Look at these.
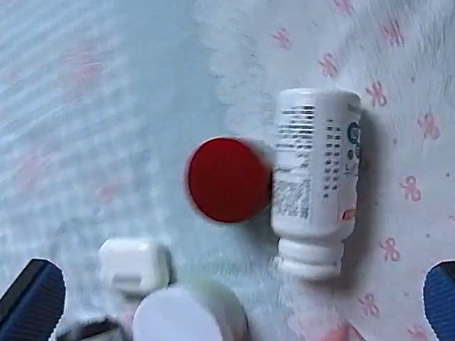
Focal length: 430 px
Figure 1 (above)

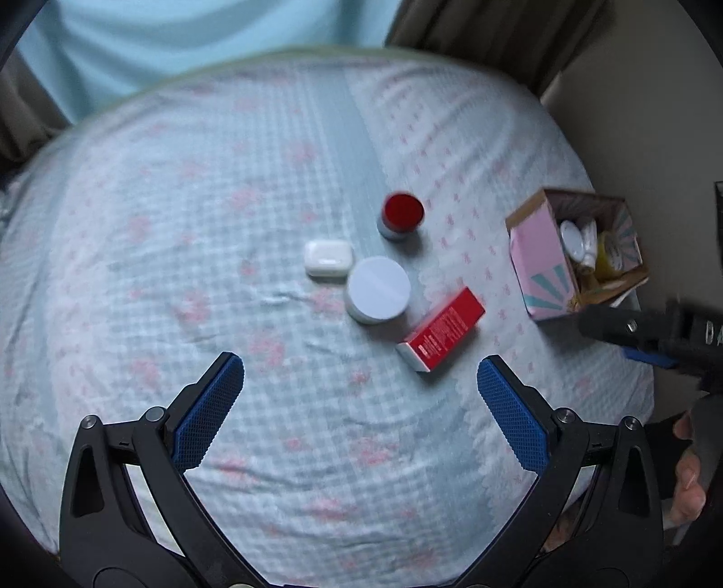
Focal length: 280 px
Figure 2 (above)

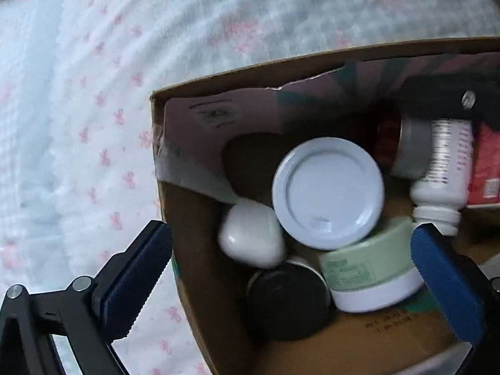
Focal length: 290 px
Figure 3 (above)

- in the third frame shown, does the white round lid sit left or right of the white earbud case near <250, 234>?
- right
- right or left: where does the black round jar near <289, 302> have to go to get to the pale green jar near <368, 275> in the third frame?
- right
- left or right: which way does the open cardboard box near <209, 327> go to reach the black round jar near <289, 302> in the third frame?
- right
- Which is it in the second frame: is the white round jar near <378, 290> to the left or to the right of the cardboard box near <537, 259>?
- left
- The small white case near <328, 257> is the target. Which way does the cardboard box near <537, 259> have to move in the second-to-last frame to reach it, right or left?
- left
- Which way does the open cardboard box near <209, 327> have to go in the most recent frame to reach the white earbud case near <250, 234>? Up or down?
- up
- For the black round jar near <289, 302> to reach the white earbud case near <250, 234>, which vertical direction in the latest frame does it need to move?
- up
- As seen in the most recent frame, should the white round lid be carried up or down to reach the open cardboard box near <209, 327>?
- down
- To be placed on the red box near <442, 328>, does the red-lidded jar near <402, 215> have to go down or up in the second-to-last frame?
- down
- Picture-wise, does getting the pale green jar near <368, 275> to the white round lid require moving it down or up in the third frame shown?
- up
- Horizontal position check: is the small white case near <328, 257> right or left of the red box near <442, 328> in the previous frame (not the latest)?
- left
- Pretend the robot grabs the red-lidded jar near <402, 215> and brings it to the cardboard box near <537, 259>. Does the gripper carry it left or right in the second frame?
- right
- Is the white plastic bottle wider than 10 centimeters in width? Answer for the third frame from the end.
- no
